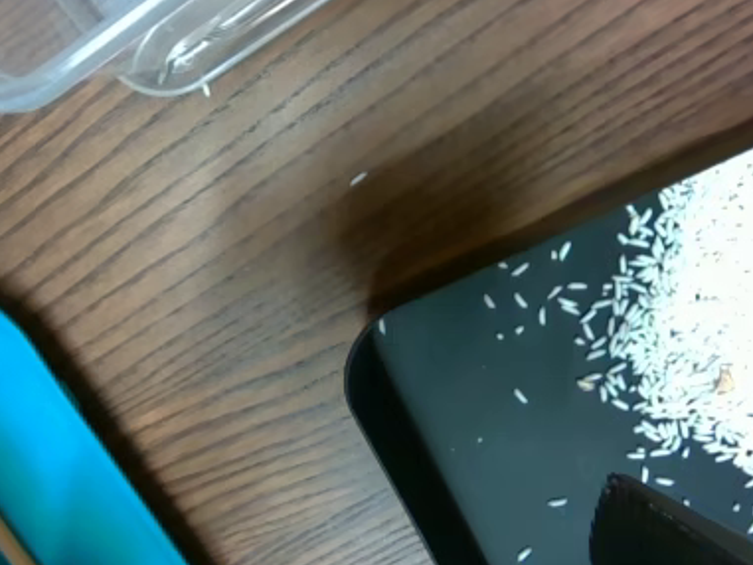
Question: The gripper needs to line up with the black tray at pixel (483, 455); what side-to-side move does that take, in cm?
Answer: 7.3 centimetres to the right.

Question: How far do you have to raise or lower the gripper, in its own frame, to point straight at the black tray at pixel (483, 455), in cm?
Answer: 8.8 centimetres down.

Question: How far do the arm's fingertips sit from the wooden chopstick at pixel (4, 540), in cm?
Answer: 22.0 centimetres.

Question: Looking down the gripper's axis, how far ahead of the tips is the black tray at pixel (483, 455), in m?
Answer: 0.115 metres.

